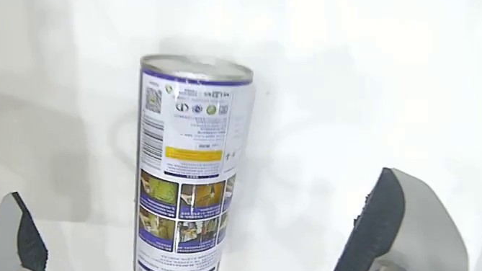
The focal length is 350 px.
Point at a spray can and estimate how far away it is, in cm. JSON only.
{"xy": [196, 102], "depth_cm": 18.1}
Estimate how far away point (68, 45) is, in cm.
24.9
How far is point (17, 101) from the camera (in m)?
0.273
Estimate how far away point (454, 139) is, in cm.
22.8
